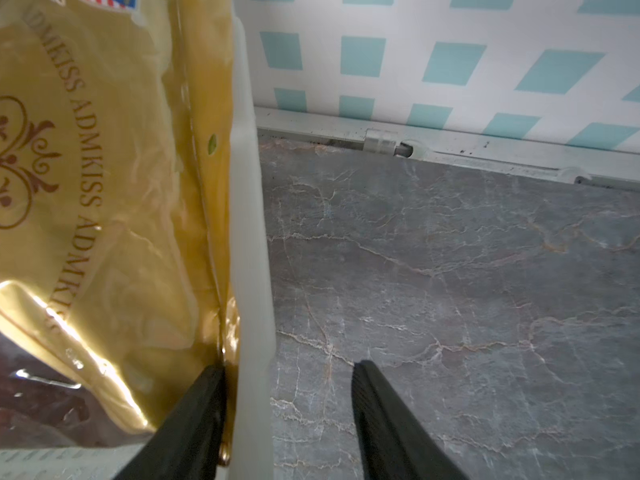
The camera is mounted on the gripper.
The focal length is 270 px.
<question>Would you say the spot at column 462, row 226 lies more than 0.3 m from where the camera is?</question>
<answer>nope</answer>
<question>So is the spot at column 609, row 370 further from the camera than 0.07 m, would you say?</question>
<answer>yep</answer>
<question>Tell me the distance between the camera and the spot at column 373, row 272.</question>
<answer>0.195 m</answer>
